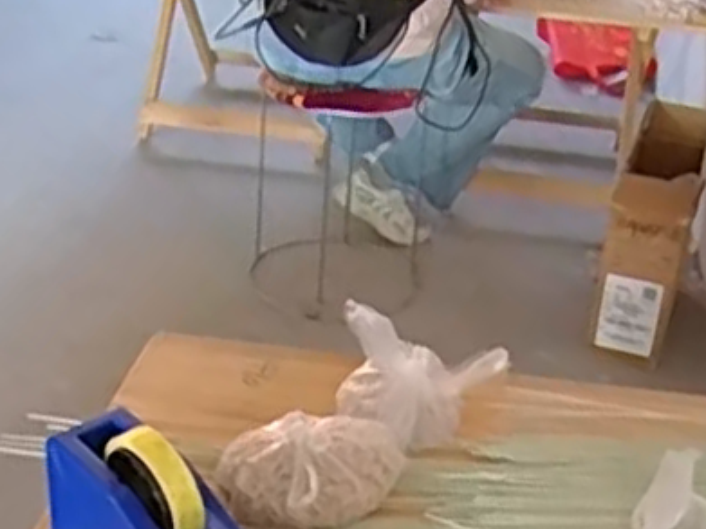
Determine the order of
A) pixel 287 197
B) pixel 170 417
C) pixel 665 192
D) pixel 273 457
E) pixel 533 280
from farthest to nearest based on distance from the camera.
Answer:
pixel 533 280, pixel 287 197, pixel 665 192, pixel 170 417, pixel 273 457

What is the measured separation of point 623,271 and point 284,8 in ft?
2.521

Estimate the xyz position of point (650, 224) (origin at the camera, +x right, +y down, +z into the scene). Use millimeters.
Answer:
(539, -72, 1983)

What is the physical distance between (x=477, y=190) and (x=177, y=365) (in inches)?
68.11

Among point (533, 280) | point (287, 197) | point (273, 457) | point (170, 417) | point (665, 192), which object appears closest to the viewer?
point (273, 457)

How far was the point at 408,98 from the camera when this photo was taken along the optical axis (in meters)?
2.042

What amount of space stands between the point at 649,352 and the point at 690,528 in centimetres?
127.2

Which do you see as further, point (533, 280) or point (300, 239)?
point (533, 280)

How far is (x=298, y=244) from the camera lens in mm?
2309

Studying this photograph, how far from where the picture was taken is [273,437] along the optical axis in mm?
856

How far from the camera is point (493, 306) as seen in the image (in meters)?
2.619

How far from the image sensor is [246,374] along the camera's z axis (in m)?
1.012

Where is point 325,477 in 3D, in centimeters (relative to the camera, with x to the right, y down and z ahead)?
(-2.0, 16.1, 82.9)

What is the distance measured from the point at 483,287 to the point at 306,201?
54.4 cm

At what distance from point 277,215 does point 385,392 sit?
1404 mm

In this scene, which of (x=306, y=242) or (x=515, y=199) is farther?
(x=515, y=199)

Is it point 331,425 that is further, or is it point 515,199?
point 515,199

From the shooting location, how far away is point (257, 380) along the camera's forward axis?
3.309 feet

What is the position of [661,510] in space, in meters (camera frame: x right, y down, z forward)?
(0.233, 0.185, 0.823)

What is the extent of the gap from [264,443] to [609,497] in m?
0.274

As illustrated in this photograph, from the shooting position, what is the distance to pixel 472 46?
207.3cm

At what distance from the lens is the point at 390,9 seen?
188.7cm

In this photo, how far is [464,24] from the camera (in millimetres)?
2032
